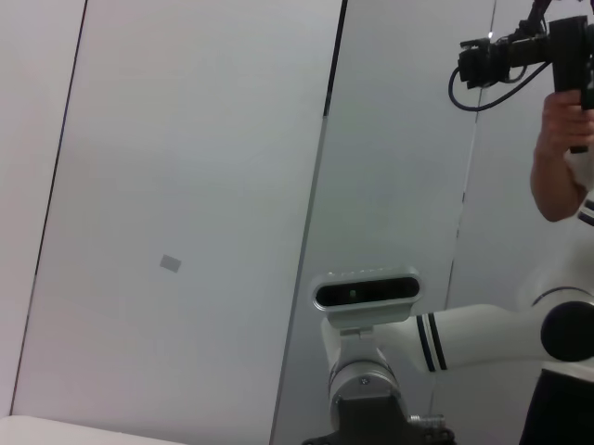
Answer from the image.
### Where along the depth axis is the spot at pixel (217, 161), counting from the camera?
about 89 cm

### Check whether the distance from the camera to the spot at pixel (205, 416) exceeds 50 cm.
yep

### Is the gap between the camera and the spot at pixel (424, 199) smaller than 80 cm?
nope

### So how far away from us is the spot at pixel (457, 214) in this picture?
about 143 cm

